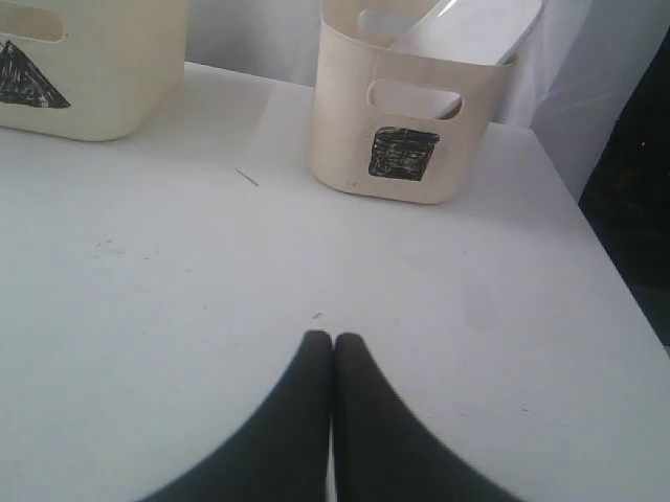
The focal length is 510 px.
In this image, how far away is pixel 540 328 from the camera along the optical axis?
365mm

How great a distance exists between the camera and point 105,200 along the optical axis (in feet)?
1.336

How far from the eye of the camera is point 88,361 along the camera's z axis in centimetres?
29.0

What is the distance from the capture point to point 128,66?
45.1 centimetres

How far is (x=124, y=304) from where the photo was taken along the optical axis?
12.83 inches

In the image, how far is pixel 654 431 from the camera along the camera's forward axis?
0.307 m

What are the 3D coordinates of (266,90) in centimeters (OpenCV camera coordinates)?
(-8.7, -17.0, 63.6)

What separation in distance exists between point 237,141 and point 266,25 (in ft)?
0.871

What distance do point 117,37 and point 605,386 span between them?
43.3 cm

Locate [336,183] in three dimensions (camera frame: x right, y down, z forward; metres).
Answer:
(-0.002, -0.042, 0.468)

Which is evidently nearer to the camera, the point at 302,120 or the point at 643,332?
the point at 643,332

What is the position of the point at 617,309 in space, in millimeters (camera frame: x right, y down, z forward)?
(204, 57, 395)

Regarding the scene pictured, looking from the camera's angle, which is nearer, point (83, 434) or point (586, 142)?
point (83, 434)

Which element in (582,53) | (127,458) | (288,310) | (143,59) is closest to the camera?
(127,458)

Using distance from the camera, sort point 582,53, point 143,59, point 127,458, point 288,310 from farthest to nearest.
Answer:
point 582,53, point 143,59, point 288,310, point 127,458

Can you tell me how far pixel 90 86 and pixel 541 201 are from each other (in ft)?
1.378

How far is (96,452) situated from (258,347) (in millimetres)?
97

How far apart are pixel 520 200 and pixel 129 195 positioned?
1.158 feet

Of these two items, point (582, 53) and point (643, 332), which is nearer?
point (643, 332)

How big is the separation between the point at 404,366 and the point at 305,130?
0.322 meters

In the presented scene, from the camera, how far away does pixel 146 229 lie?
38.6 cm

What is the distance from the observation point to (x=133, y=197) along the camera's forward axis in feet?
1.363

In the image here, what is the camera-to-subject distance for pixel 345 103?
1.359 feet
